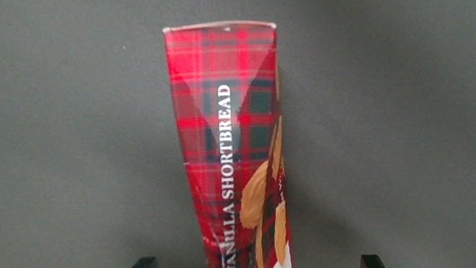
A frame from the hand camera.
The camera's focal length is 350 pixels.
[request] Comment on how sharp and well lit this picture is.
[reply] The picture is a little soft and grainy, with dim but fairly even lighting.
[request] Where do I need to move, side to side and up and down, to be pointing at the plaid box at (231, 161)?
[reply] Left 0.5 cm and up 5.5 cm
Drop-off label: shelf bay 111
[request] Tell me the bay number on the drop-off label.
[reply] The drop-off label says bay 111.
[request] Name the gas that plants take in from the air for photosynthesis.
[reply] Carbon dioxide
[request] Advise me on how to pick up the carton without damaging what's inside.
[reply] Grip it gently by its two long sides so the card doesn't crush and the biscuits don't break.
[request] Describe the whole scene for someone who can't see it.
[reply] A tall, narrow red tartan carton of vanilla shortbread lies on a plain dark grey surface, with pictures of golden biscuits along one side. Small dark tips, probably the gripper's fingers, show at the bottom edge of the view.
